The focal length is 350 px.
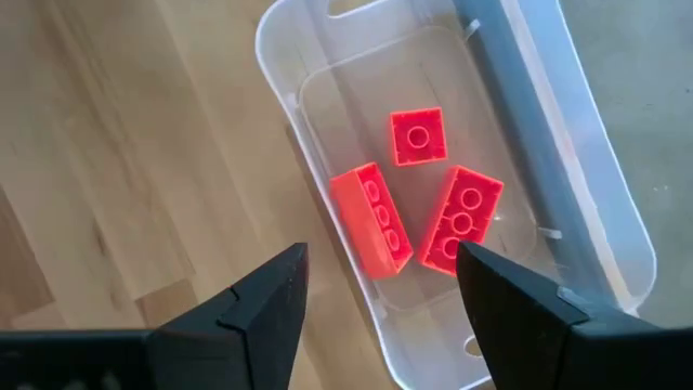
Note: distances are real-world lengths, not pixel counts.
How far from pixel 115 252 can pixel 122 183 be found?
0.04m

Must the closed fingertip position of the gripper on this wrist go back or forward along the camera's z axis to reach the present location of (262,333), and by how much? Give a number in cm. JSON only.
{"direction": "back", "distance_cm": 4.2}

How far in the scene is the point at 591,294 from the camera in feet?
0.75

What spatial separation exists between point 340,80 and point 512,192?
14.2 cm

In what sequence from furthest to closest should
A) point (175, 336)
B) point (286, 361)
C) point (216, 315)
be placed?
point (286, 361) → point (216, 315) → point (175, 336)

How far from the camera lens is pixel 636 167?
0.26 m

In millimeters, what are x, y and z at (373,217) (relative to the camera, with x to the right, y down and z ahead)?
(11, 12, 200)

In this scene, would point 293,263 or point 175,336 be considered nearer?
point 175,336

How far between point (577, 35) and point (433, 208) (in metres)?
0.16

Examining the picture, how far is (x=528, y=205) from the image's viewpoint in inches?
9.77

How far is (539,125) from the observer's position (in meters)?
0.23

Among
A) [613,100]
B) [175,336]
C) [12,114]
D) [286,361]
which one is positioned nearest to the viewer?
[175,336]

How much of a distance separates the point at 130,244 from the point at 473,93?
251 millimetres

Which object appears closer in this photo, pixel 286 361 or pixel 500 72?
pixel 286 361

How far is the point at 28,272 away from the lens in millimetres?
223

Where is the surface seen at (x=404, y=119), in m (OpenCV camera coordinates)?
(0.031, -0.046, 0.213)

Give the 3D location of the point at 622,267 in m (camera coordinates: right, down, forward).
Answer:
(0.183, 0.048, 0.238)

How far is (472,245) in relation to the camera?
102 mm

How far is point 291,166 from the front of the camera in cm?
23.5

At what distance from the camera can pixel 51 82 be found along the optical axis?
0.22m

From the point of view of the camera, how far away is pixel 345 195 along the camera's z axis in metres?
0.20

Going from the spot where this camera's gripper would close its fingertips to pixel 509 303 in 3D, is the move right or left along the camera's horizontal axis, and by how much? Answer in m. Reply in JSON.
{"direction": "right", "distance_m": 0.023}

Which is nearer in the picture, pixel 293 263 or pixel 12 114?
pixel 293 263

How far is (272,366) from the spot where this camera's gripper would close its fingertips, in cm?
4.8

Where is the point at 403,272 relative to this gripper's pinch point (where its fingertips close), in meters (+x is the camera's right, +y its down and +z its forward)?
(0.024, 0.034, 0.135)

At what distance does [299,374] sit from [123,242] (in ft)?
0.48

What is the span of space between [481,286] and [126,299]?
0.23 metres
